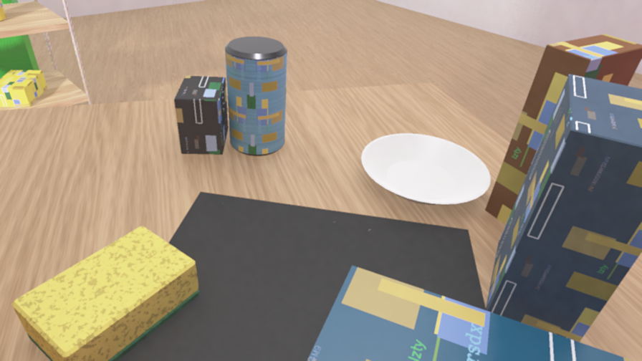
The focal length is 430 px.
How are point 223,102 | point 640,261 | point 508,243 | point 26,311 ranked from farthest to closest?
1. point 223,102
2. point 640,261
3. point 508,243
4. point 26,311

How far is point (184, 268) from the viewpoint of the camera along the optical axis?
12.08 inches

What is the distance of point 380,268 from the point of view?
371mm

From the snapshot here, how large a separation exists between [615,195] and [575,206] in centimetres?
2.2

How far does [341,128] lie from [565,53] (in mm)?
291

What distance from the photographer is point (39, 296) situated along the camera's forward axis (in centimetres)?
27.8

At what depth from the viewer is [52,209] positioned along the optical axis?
0.403 meters

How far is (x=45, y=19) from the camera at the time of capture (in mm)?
1296

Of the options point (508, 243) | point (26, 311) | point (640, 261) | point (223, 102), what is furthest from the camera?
point (223, 102)

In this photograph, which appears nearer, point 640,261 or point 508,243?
point 508,243

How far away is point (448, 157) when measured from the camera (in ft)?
1.674

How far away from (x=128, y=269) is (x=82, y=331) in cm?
5.2

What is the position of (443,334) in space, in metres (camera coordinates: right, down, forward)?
(0.082, 0.103, 0.287)

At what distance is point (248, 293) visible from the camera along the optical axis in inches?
13.34

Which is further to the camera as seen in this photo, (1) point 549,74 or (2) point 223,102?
(2) point 223,102

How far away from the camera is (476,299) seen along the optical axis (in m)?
0.350

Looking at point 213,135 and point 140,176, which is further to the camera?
point 213,135

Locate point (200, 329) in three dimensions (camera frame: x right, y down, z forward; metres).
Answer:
(-0.086, 0.107, 0.309)

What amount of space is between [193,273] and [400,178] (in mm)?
256

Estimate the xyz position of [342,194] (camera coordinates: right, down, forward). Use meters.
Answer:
(0.023, 0.015, 0.455)

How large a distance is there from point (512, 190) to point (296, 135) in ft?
0.867

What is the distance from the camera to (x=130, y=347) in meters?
0.290

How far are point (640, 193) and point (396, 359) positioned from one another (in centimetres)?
17.0
